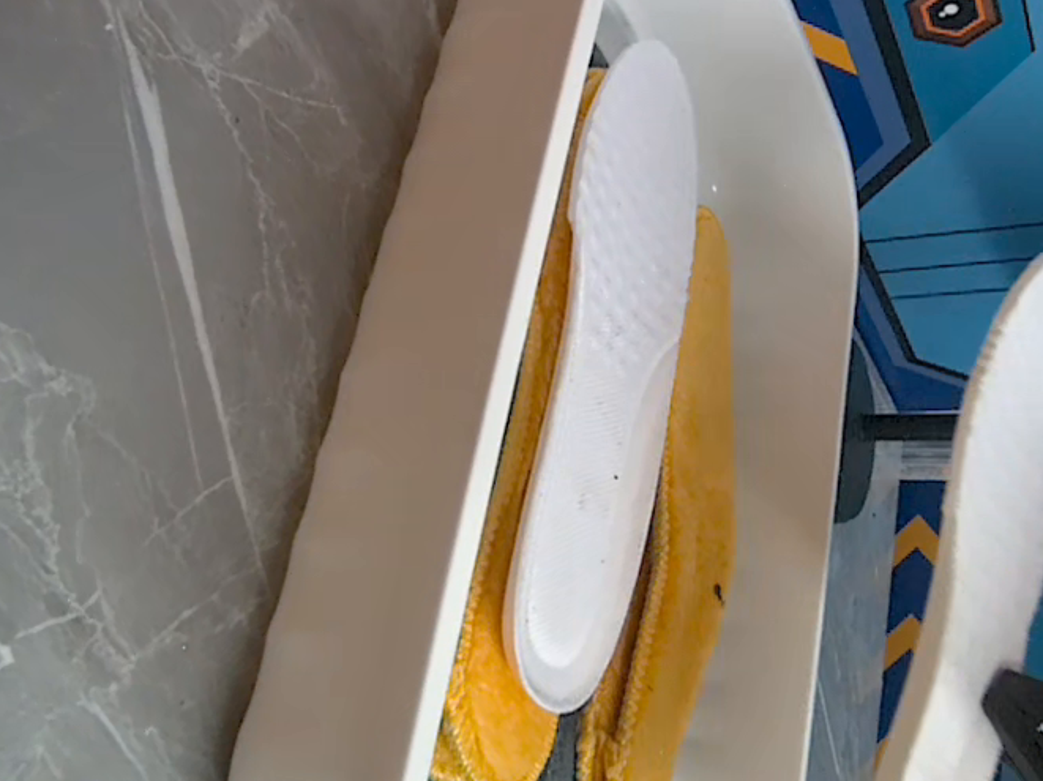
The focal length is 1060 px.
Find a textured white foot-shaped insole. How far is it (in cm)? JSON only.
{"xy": [597, 466], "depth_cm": 31.7}
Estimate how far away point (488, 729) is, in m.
0.279
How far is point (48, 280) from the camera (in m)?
0.225
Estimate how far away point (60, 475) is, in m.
0.225
